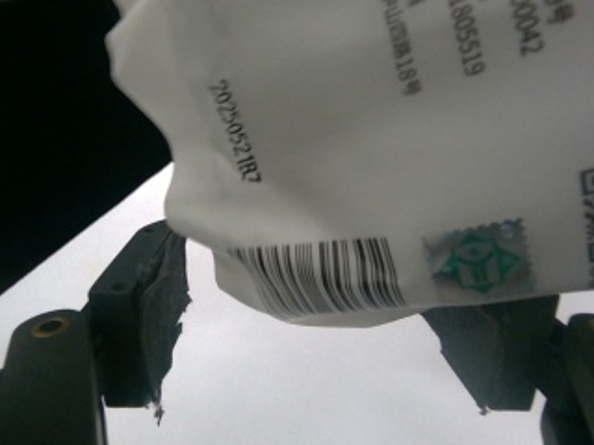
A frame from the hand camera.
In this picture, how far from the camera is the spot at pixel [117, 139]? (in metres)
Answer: I'd say 1.244 metres.
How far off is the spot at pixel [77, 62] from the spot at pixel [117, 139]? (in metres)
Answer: Just about 0.249 metres.
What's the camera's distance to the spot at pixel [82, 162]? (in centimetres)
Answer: It's about 113.9 centimetres away.
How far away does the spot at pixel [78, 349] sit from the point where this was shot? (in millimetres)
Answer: About 59 millimetres from the camera.
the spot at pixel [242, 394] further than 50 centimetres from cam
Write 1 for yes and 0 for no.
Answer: 0
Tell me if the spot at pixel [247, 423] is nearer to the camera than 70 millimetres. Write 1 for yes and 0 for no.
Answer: 0
